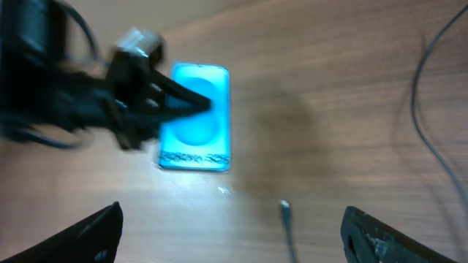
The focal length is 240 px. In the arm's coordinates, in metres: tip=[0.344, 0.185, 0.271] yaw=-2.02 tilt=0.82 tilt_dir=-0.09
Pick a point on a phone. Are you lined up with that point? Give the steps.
Phone: pixel (195, 135)
Going straight down, the gripper lands at: (299, 213)
Offset right in the picture ~ -0.081 m
Offset up in the picture ~ 0.076 m
Picture right, in the arm's axes = (cos(yaw), sin(yaw)) = (cos(-2.02), sin(-2.02)) = (-0.434, -0.901)
Picture up, in the arm's axes = (-sin(yaw), cos(yaw)) = (0.901, -0.434)
Move = offset right * picture right + offset up * picture up = -0.081 * (-0.434, -0.901) + 0.076 * (0.901, -0.434) = (0.104, 0.040) m
Goal = tip + move = (0.344, 0.185) + (0.104, 0.040) = (0.448, 0.225) m
Length of the move = sqrt(0.104**2 + 0.040**2) = 0.111 m
Lined up (within 0.02 m)? 0.111 >= 0.02, so no
